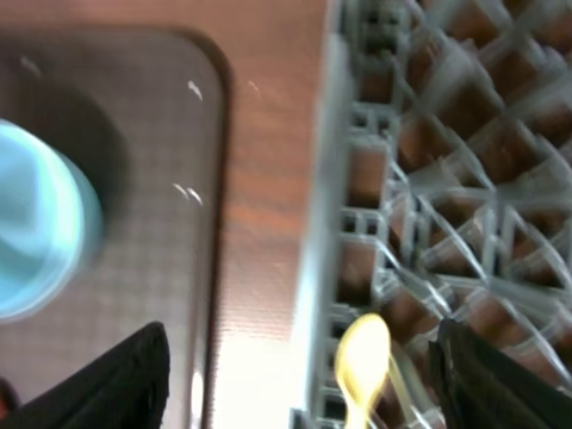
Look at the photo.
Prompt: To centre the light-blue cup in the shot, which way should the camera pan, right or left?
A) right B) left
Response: B

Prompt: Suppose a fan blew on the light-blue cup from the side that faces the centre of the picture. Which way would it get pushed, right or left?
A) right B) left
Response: B

